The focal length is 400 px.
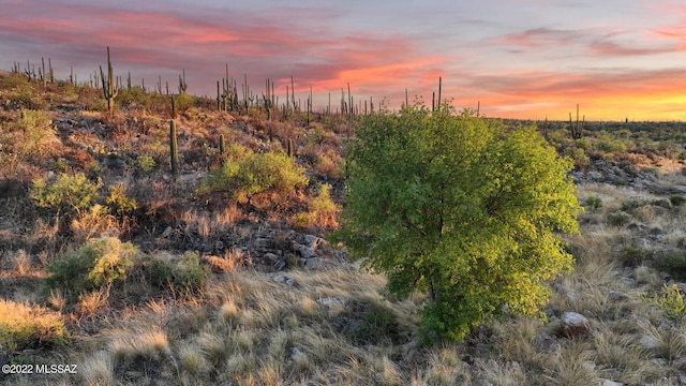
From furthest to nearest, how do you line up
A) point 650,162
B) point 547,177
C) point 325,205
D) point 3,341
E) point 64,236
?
point 650,162 → point 325,205 → point 64,236 → point 3,341 → point 547,177

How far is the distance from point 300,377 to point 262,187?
30.4 feet

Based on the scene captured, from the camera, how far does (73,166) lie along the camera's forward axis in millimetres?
14750

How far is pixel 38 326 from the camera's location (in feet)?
19.2

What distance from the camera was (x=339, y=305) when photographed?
6.73 meters

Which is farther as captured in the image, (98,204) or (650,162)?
(650,162)

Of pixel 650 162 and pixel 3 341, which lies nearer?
pixel 3 341

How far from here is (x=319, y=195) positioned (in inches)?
546

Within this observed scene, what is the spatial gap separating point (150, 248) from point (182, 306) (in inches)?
136

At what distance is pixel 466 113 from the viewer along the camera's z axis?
196 inches

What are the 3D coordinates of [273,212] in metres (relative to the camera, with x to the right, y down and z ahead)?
(-2.24, 0.64, 12.81)

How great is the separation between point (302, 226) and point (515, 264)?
770cm

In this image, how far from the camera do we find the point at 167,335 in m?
5.91

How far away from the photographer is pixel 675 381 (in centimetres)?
461

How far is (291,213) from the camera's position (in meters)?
13.0

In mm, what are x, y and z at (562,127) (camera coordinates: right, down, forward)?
(36415, -10951, 65688)

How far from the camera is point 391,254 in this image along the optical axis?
5.09m

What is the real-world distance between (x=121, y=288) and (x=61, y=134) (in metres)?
15.1

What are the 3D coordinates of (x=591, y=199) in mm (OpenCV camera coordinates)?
(8747, 246, 13938)

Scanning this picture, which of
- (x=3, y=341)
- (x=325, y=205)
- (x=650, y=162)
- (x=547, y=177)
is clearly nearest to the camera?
(x=547, y=177)

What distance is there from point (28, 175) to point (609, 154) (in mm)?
32785

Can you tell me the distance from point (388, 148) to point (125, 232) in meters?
8.47

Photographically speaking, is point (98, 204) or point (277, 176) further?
point (277, 176)
